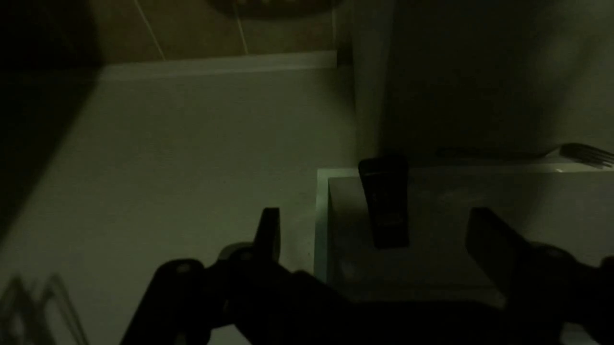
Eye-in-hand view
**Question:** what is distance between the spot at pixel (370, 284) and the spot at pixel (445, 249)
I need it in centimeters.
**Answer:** 19.0 cm or so.

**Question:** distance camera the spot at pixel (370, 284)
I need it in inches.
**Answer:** The depth is 26.7 in.

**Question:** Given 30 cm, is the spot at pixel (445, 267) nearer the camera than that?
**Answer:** No

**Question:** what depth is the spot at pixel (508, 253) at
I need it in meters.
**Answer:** About 0.129 m.

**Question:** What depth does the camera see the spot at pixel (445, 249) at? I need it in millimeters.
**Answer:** I'd say 543 mm.

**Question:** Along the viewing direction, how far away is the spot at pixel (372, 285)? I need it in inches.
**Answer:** Its depth is about 26.8 in.

